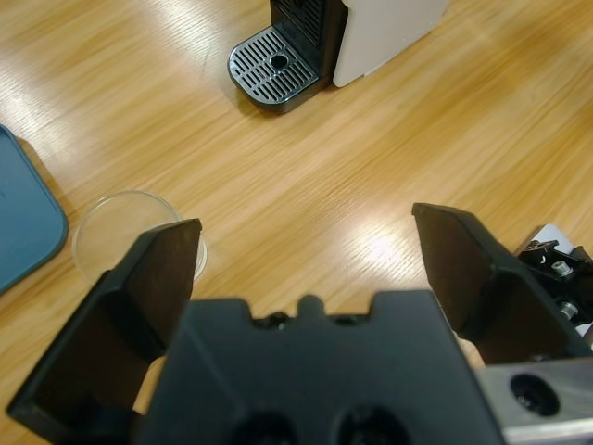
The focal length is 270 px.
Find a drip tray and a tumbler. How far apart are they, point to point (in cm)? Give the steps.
Drip tray: at (279, 68), depth ≈ 29.5 cm
Tumbler: at (125, 233), depth ≈ 27.2 cm
Offset across the image ≈ 23.3 cm
Depth offset = 29.5 − 27.2 = 2.3 cm
Straight-line distance = √(offset across the image² + depth offset²) = √(23.3² + 2.3²) = 23.4 cm
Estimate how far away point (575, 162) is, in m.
0.339
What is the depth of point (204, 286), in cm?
27.2
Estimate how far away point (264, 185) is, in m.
0.296
